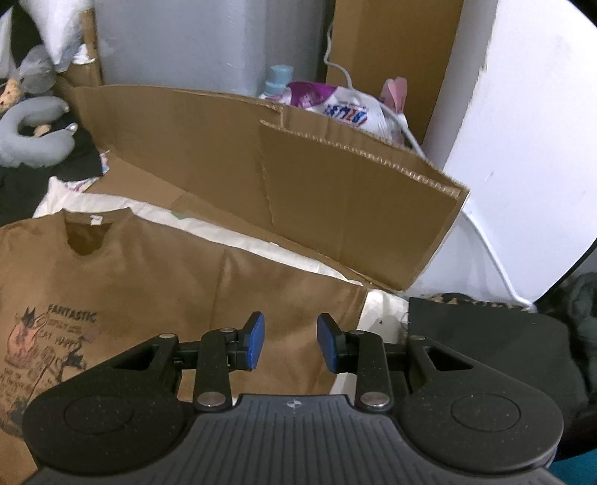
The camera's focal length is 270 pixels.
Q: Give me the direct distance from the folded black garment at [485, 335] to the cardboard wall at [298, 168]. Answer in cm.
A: 28 cm
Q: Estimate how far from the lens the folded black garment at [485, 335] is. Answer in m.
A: 0.23 m
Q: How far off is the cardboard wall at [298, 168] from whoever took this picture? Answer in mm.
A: 313 mm
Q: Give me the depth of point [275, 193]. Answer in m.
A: 0.38 m
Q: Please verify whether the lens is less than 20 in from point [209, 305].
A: yes
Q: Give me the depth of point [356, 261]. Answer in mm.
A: 385 mm
